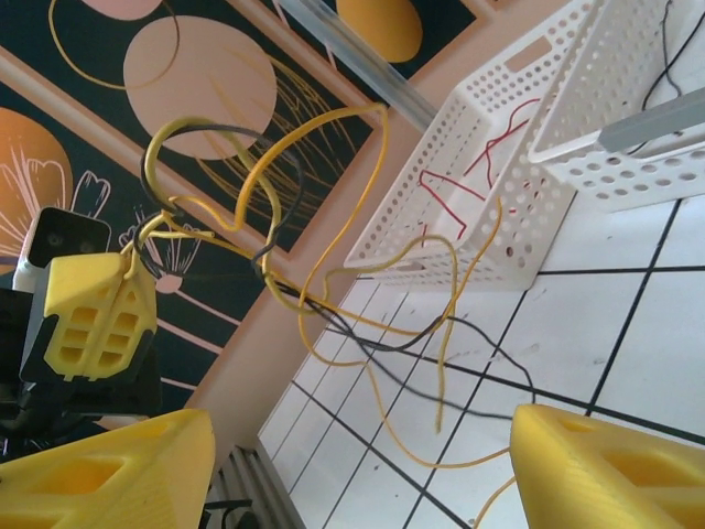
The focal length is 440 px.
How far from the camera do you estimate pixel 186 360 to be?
2.352 feet

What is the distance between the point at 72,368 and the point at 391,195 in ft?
1.472

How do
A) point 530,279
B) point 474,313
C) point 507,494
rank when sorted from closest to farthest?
point 507,494 < point 530,279 < point 474,313

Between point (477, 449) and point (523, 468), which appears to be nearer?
point (523, 468)

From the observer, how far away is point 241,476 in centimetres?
63.2

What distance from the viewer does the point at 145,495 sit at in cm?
6.7

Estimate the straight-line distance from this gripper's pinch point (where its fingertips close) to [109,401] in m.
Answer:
0.203

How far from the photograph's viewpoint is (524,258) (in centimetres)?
36.1

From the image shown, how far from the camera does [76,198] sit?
26.22 inches

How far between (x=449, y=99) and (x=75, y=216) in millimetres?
527

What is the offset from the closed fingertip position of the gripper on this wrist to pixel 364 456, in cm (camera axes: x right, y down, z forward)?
(0.9, 14.6, 32.4)

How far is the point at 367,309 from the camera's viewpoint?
63.2 cm

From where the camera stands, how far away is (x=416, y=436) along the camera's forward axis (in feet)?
1.216

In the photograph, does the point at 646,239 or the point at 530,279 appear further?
the point at 530,279

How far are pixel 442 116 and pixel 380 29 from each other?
274 mm

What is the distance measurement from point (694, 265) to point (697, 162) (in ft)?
0.202

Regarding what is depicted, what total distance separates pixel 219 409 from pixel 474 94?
0.642 m

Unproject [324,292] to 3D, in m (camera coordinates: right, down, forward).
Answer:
(-0.051, 0.043, 0.793)

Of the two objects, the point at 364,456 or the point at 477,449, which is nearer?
the point at 477,449

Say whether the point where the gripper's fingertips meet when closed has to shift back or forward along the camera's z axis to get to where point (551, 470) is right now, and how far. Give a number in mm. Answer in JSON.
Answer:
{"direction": "back", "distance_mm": 17}

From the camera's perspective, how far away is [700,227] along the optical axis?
0.271m

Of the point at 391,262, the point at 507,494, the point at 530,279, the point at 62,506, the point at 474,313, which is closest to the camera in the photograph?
the point at 62,506

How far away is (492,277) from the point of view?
1.221 ft

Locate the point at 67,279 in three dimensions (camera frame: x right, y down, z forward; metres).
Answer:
(-0.134, 0.005, 0.202)

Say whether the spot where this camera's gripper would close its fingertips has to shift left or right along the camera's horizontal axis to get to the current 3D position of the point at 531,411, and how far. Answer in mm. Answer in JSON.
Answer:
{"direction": "right", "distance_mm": 33}

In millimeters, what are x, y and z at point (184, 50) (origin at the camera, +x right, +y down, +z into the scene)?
(-287, -374, 738)

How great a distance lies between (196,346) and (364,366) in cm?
33.5
